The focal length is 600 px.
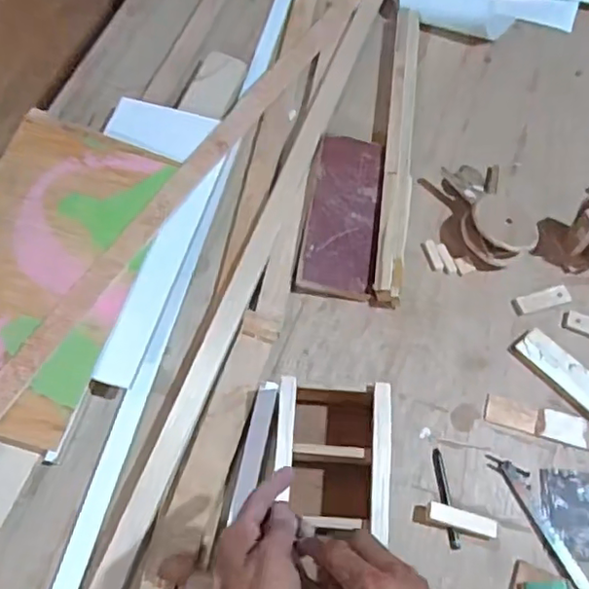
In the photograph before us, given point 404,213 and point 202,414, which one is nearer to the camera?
point 202,414

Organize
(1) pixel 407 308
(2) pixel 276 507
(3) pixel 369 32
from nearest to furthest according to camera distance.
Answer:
(2) pixel 276 507, (1) pixel 407 308, (3) pixel 369 32

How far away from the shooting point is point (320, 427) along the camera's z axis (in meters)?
0.65

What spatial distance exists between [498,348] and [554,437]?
11.5 cm

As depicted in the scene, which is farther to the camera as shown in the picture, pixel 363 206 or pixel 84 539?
pixel 363 206

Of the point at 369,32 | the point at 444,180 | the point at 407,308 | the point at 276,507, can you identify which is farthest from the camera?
the point at 369,32

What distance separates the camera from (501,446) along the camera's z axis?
64.7cm

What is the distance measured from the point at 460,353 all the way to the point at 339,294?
159 millimetres

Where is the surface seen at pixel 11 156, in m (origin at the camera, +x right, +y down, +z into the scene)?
(-0.343, -0.167, 0.731)

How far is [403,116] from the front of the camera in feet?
2.67

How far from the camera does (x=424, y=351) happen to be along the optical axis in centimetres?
69.4

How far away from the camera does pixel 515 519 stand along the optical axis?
2.023ft

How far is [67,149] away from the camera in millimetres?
741

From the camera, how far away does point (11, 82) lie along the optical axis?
126.7cm

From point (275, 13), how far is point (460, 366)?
0.61 m

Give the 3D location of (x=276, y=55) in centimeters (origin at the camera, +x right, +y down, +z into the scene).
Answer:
(-2.7, -34.8, 87.3)

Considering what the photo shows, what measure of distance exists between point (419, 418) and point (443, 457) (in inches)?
1.92

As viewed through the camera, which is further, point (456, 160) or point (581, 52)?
point (581, 52)

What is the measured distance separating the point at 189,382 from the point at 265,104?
411 millimetres

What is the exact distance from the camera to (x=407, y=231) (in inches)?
30.04

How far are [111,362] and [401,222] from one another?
0.38 m

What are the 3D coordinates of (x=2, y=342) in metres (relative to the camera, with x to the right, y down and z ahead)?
(-0.307, 0.050, 0.631)

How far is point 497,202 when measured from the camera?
74.4 centimetres
